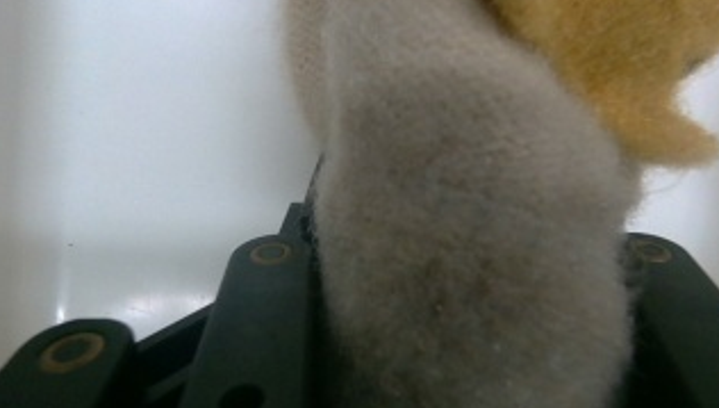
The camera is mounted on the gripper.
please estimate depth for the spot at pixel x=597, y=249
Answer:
The spot at pixel x=597, y=249 sits about 6.3 centimetres away.
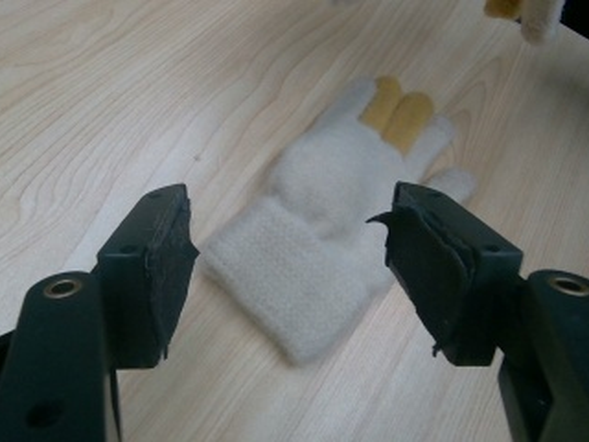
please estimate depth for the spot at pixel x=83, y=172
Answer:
The spot at pixel x=83, y=172 sits about 20.5 centimetres away.
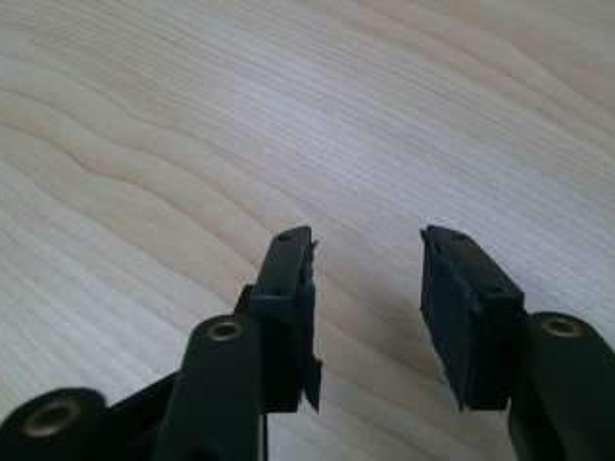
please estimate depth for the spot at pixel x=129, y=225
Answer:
The spot at pixel x=129, y=225 sits about 15.4 centimetres away.
